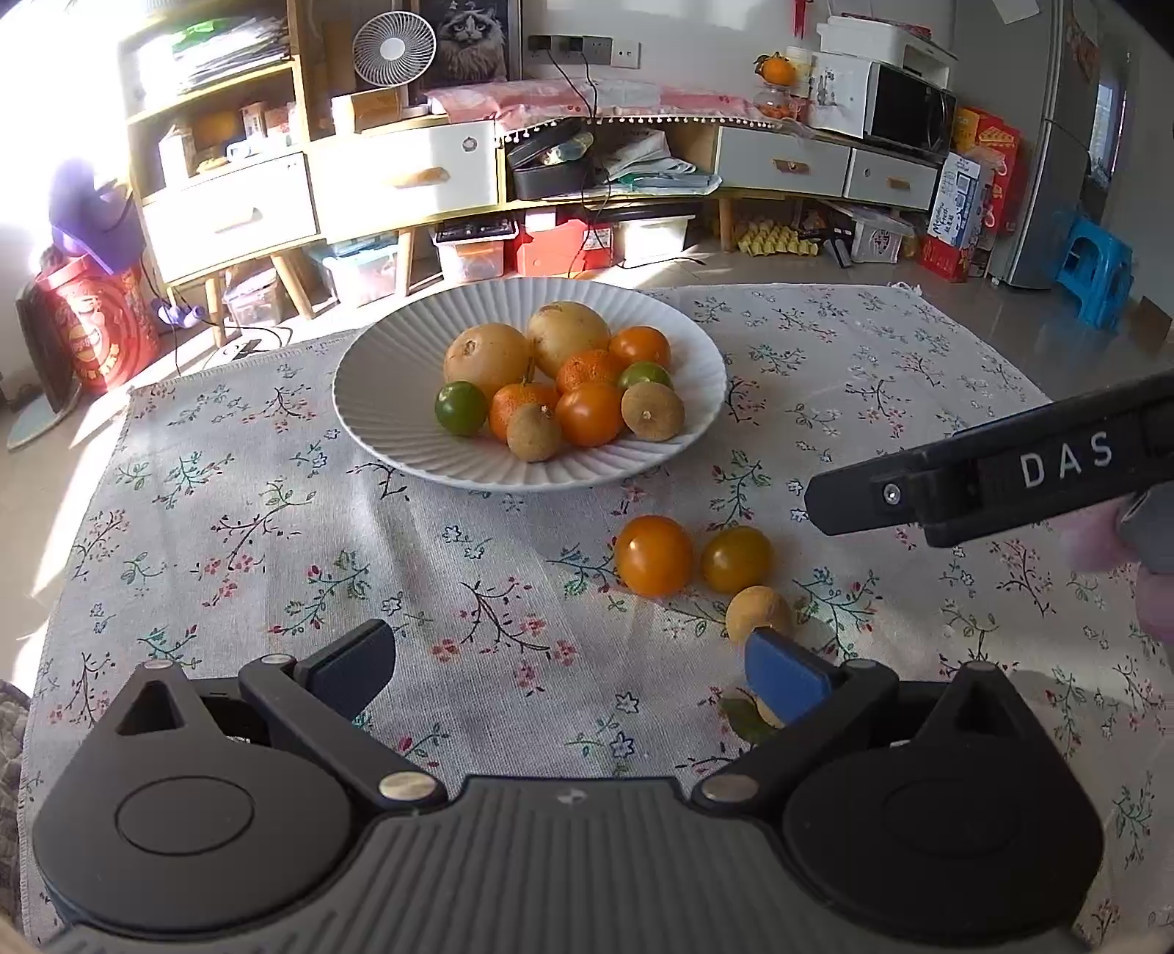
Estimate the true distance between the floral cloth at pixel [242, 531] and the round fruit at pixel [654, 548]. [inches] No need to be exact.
I get 8in.
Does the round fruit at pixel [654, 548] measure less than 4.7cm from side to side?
Yes
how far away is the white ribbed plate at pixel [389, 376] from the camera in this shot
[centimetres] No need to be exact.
Around 28cm.
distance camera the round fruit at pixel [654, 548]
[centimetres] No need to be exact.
That's 21cm.
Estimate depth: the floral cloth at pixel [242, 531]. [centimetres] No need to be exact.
23cm or so.
